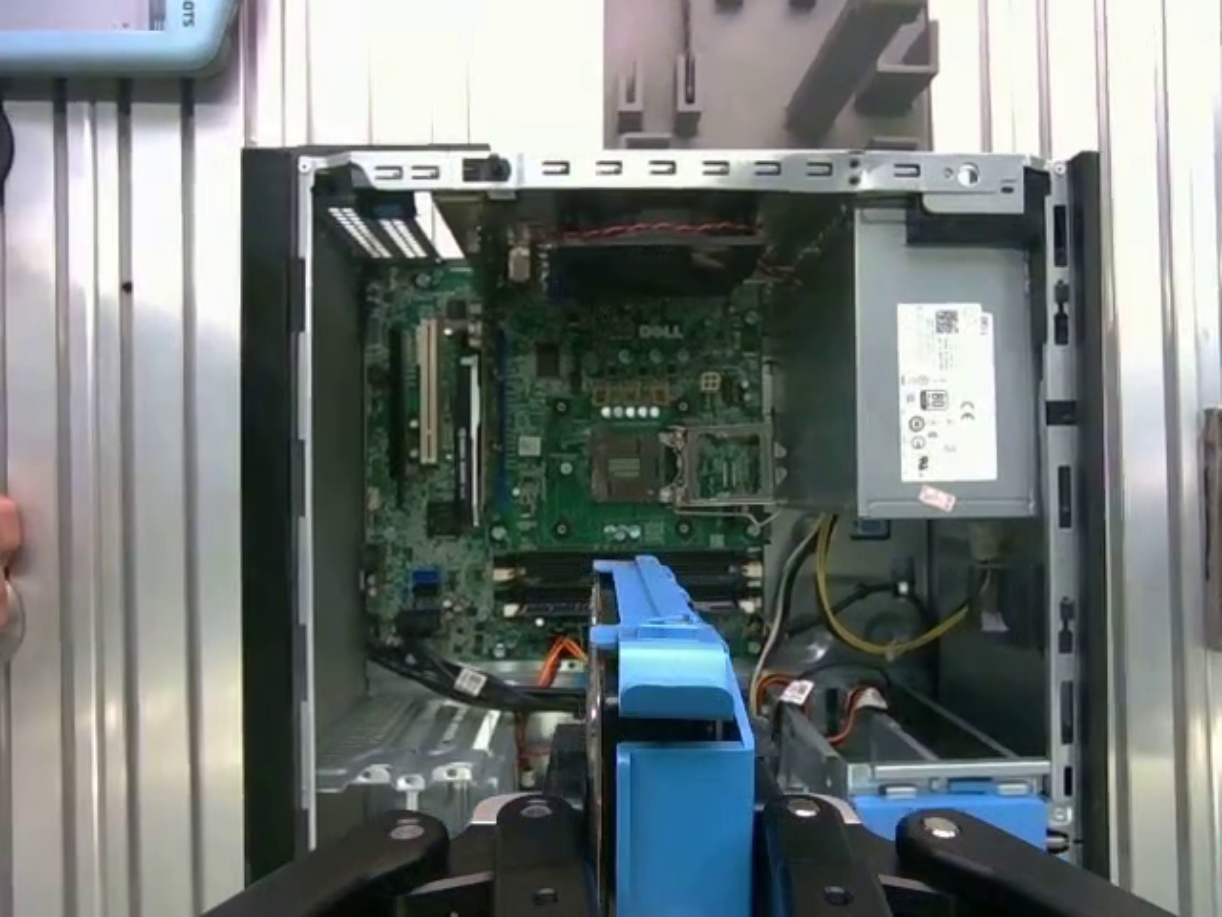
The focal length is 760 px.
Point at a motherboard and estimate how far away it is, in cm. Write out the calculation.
Pixel: (548, 434)
Edges: (368, 460), (774, 463)
Span in the image = √((774 − 368)² + (463 − 460)²) = 406 px
Physical span ≈ 24.9 cm
Distance from the camera = focal length × physical span ÷ span in the image = 760 × 24.9 ÷ 406 = 46.6 cm
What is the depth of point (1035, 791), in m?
0.323
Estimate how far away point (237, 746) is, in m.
0.486
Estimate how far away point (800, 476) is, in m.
0.411
